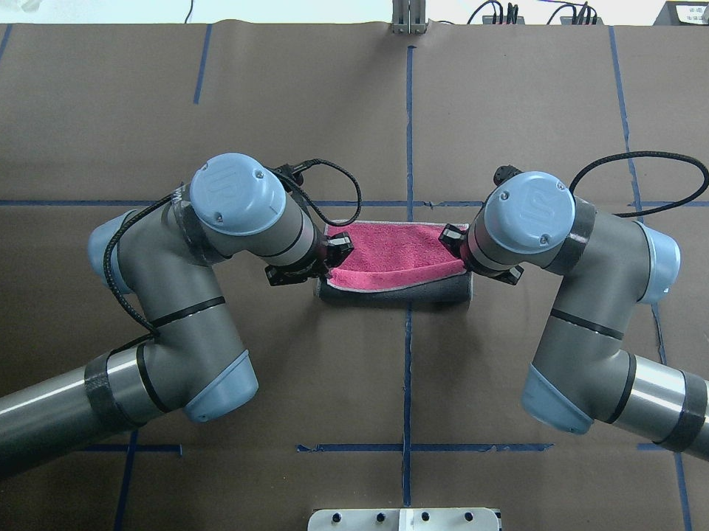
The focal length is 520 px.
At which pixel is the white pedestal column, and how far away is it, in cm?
(319, 519), 70.9 cm
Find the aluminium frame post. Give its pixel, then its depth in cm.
(408, 16), 99.2 cm
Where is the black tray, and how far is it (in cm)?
(673, 14), 110.5 cm
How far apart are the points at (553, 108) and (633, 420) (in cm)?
65.6
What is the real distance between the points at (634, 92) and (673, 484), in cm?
69.0
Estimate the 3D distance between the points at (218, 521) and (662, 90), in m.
1.05
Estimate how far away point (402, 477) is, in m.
0.74
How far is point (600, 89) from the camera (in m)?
0.99
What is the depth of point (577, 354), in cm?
49.7
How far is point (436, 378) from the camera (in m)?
0.79
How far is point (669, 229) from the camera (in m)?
0.89
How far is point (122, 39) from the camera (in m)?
1.02
